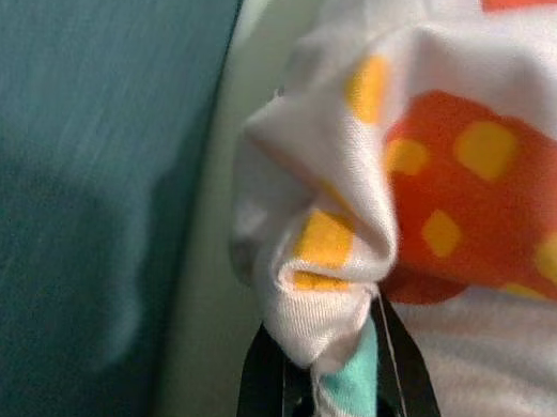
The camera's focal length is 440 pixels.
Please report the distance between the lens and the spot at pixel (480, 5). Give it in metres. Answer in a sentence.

The spot at pixel (480, 5) sits 0.072 m from the camera.

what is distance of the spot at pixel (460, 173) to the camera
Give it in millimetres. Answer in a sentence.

The range from the camera to the spot at pixel (460, 173) is 63 mm.

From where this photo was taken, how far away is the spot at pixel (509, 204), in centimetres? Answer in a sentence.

The camera sees the spot at pixel (509, 204) at a depth of 7.4 cm.

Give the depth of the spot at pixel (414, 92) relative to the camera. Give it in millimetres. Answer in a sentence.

The camera is separated from the spot at pixel (414, 92) by 67 mm.

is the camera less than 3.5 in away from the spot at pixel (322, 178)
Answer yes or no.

Yes.

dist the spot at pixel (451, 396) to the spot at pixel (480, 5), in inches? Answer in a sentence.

Between the spot at pixel (451, 396) and the spot at pixel (480, 5), the distance is 3.1 in.

